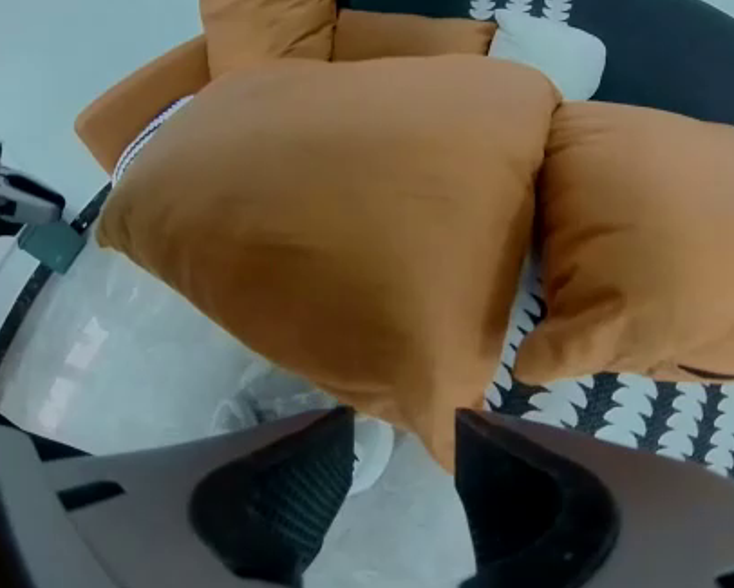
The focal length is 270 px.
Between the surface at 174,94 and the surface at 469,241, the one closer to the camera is the surface at 469,241.
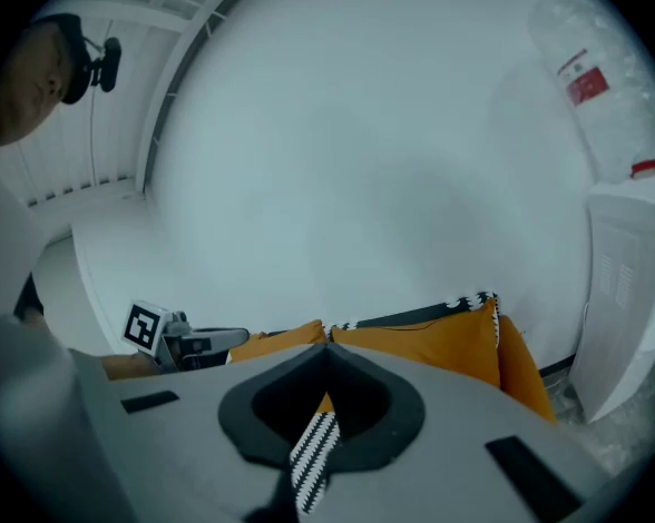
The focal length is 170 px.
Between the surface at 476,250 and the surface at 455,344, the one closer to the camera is the surface at 455,344.
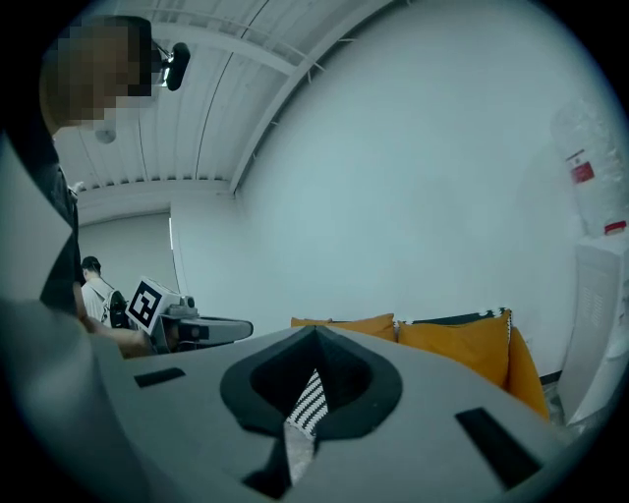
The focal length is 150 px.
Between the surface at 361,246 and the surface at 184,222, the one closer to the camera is the surface at 361,246.
